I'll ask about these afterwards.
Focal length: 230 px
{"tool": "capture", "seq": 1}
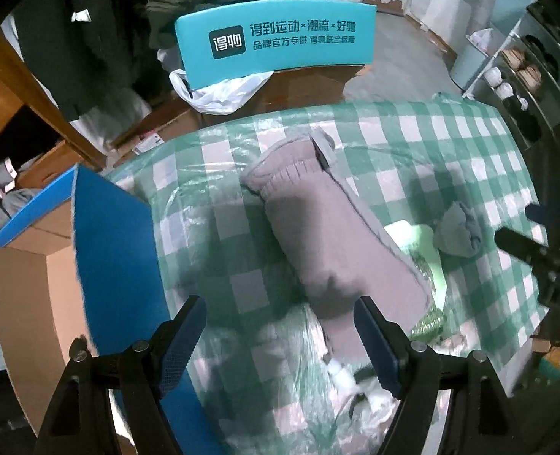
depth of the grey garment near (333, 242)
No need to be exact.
18 cm.
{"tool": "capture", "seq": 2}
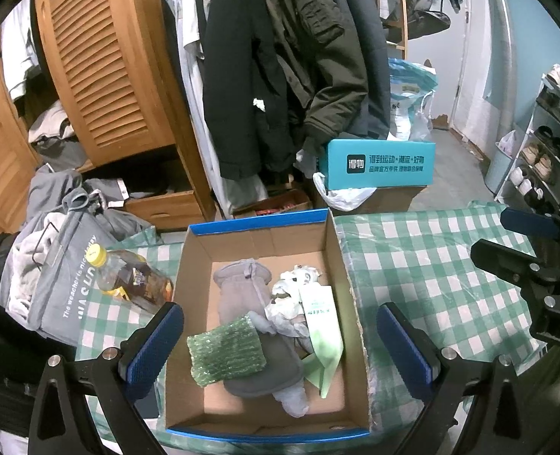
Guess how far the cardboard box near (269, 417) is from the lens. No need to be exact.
25 cm.
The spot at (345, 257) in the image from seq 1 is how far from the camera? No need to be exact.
18 cm.
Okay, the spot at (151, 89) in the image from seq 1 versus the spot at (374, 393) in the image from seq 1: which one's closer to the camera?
The spot at (374, 393) in the image from seq 1.
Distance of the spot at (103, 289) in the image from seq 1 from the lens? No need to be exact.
11 cm.
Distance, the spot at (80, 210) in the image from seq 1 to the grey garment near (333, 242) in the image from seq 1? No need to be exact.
18 cm.
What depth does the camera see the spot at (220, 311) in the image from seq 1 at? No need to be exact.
19 cm.
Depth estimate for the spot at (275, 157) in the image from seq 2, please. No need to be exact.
62 cm.
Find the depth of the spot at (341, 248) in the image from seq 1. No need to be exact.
18 cm.
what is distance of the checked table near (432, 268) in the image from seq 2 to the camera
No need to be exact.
39 cm.
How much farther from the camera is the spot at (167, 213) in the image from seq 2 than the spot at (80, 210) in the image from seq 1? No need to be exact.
76 cm.
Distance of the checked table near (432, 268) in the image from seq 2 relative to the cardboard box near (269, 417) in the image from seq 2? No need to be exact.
40 cm.
